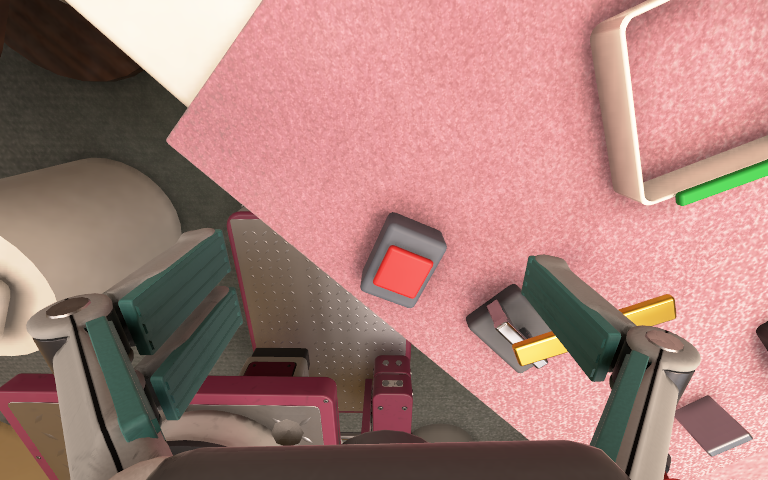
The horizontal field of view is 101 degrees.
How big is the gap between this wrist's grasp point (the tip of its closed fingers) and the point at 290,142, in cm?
20.3

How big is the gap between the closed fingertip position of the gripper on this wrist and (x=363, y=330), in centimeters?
93.7

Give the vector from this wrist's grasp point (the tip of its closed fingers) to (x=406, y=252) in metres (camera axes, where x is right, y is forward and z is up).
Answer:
(0.022, 0.154, 0.004)

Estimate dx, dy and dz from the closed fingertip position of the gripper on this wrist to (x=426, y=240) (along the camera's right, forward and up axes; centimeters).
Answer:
(4.0, 15.6, 1.4)

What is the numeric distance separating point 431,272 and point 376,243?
0.201 ft

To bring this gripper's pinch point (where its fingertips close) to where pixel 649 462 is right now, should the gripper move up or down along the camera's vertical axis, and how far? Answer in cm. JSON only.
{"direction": "down", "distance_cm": 2.6}

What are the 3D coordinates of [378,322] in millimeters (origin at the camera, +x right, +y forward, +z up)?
(-18, 1010, -264)

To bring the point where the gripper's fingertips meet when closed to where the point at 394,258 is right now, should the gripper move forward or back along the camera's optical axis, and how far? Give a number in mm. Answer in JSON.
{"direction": "forward", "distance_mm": 154}

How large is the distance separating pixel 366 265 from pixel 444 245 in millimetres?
84

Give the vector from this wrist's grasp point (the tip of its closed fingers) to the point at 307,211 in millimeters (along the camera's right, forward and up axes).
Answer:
(-74, 181, 43)

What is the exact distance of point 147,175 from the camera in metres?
1.066

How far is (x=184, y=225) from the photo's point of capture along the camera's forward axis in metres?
1.139

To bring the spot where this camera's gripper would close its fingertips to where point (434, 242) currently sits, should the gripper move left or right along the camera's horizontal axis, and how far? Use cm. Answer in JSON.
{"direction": "right", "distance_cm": 4.8}

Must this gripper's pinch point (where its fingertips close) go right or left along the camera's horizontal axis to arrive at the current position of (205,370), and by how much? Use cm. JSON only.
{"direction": "left", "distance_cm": 6.0}

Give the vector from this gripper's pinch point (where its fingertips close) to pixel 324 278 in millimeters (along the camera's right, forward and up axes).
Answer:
(-176, 814, -100)

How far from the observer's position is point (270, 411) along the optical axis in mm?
325

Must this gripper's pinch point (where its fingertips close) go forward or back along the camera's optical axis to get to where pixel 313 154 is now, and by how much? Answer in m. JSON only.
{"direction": "forward", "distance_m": 0.158}

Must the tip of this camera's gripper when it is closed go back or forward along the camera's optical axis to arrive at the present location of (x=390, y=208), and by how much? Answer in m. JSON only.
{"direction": "forward", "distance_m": 0.179}

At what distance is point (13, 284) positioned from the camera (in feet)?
2.349

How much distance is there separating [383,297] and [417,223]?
0.264ft
